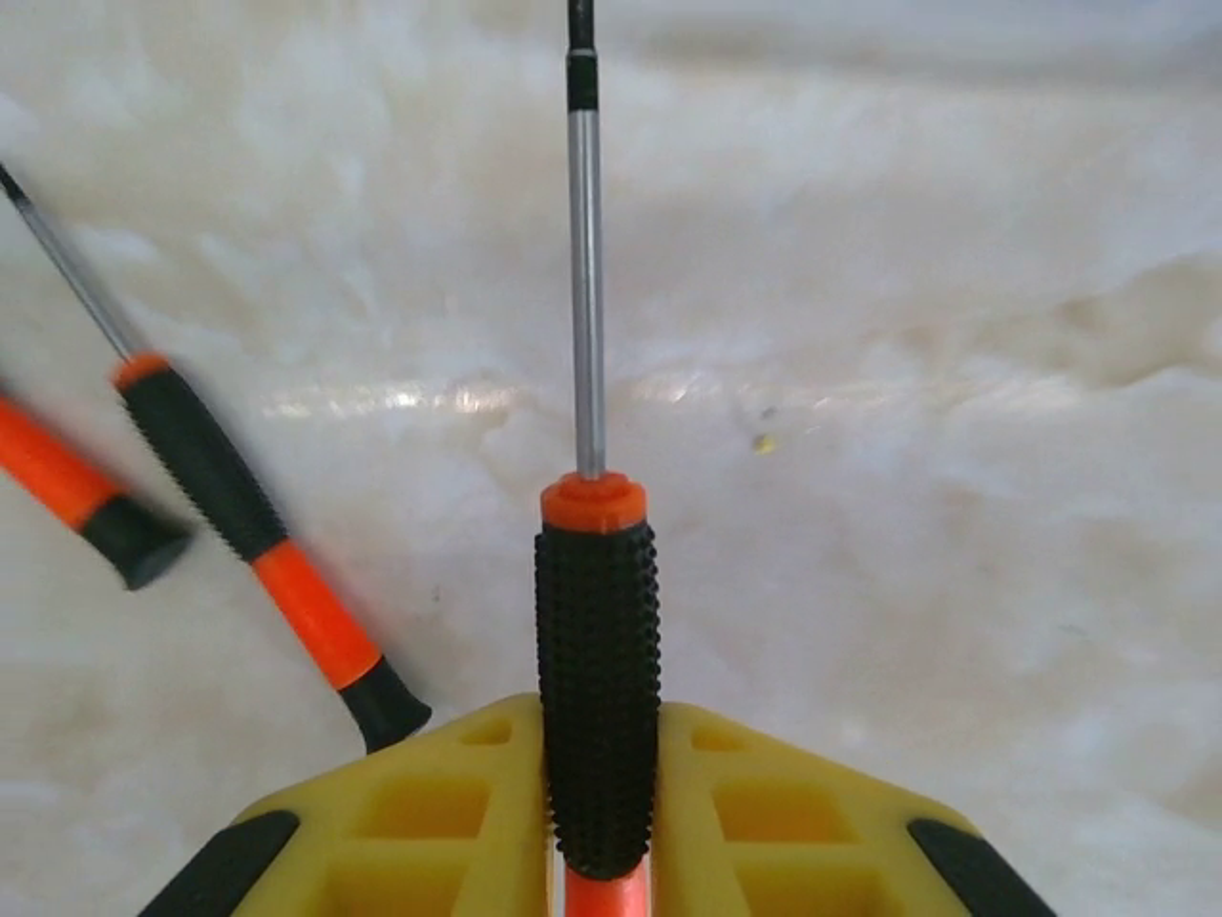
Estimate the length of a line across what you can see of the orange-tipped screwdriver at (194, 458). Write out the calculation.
Physical span ≈ 1.3 cm
Opposite edges: (173, 475), (226, 435)
Span in the image = sqrt((226 - 173)^2 + (475 - 435)^2) = 66 px
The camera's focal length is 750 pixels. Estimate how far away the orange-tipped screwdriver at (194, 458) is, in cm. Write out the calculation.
Distance from the camera = focal length * physical span / span in the image = 750 * 1.3 / 66 = 14.8 cm
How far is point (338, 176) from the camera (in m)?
0.15
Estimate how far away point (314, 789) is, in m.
0.07
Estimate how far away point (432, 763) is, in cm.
7.3
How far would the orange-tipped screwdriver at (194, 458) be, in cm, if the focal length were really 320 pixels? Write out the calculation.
Distance from the camera = focal length * physical span / span in the image = 320 * 1.3 / 66 = 6.3 cm
